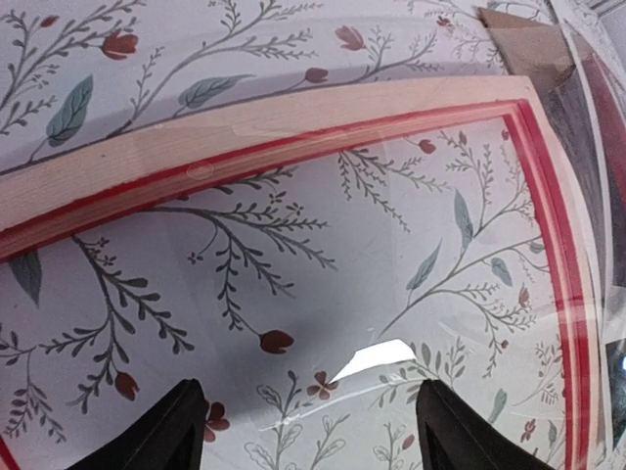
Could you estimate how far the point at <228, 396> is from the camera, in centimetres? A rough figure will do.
11 centimetres
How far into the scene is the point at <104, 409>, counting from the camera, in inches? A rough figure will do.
4 inches
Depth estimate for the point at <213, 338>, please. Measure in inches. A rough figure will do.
4 inches
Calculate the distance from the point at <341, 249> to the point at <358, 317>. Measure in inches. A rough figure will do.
1 inch
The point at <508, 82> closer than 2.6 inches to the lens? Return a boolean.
false
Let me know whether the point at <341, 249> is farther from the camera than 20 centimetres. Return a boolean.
false
